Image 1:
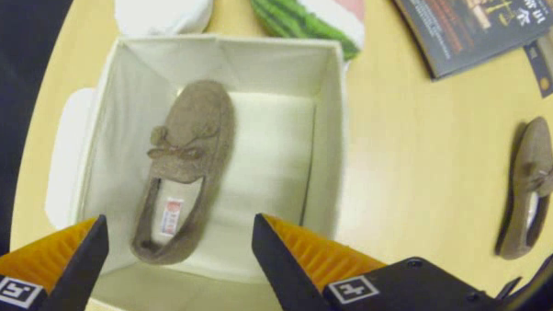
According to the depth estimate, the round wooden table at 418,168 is 364 millimetres from the camera.
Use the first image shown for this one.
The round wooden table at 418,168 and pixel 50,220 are 521 millimetres apart.
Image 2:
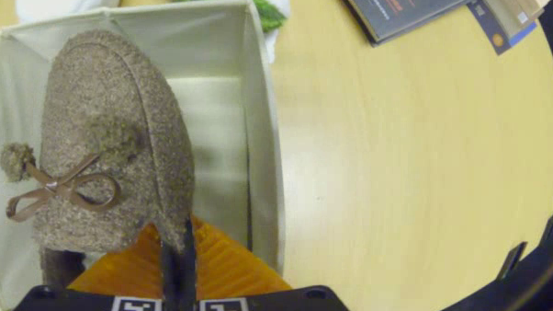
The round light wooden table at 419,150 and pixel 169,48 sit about 318 millimetres from each other.
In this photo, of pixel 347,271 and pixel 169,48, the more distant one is pixel 347,271.
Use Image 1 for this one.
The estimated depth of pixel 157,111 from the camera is 308 millimetres.
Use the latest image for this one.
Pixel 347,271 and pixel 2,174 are 361 millimetres apart.
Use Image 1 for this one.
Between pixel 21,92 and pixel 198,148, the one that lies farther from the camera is pixel 21,92.
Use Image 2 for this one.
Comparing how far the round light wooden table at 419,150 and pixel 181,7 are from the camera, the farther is the round light wooden table at 419,150.
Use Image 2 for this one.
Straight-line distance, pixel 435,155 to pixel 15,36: 472 millimetres.
